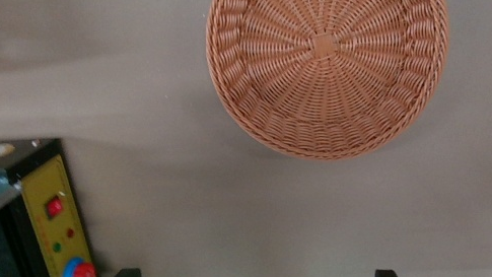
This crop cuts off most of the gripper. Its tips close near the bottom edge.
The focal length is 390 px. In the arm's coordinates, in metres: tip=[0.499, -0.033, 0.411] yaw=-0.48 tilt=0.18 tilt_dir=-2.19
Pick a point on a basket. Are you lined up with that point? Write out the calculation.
Basket: at (327, 33)
Spot straight below the gripper: (287, 88)
Gap right in the image ≈ 0.052 m
Gap up in the image ≈ 0.072 m
Image right, in the arm's axes = (cos(yaw), sin(yaw)) = (cos(-0.48), sin(-0.48)) = (0.887, -0.462)
Image up, in the arm's axes = (-sin(yaw), cos(yaw)) = (0.462, 0.887)
Move = gap right * image right + gap up * image up = 0.052 * (0.887, -0.462) + 0.072 * (0.462, 0.887) = (0.079, 0.040) m
Goal = tip + move = (0.499, -0.033) + (0.079, 0.040) = (0.578, 0.007) m
Distance to move = sqrt(0.079^2 + 0.040^2) = 0.089 m
Lined up (within 0.02 m)? 0.089 >= 0.02, so no
